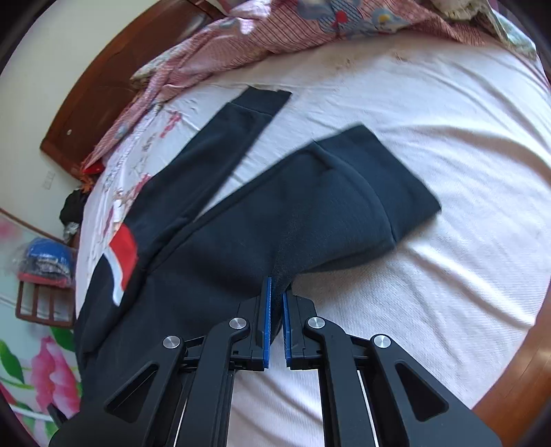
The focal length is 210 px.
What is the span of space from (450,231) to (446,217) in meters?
0.011

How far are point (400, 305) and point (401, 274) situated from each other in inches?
0.88

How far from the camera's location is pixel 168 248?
23.8 centimetres

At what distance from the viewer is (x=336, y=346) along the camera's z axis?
0.061 m

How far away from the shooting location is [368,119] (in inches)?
7.05

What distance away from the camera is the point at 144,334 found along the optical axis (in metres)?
0.219

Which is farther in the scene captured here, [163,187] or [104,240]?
[104,240]

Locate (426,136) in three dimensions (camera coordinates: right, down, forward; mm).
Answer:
(136, -85, 143)

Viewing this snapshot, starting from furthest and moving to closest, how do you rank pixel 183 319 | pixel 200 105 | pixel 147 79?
pixel 147 79
pixel 200 105
pixel 183 319

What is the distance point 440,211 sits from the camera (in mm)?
123

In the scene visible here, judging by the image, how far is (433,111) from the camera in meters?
0.143

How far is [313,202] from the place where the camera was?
0.503 ft

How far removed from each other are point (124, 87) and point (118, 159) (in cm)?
96.1

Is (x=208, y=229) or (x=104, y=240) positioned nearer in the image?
(x=208, y=229)

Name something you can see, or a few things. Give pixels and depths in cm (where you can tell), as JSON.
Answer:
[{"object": "white textured sheet", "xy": [430, 113], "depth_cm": 14.4}, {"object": "rumpled pink striped floral quilt", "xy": [262, 31]}, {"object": "dark wooden headboard", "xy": [103, 92]}]

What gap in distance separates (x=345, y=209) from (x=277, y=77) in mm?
293

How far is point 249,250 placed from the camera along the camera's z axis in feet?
0.589

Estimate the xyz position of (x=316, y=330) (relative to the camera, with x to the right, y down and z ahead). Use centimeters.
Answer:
(1.5, 3.6, 7.0)
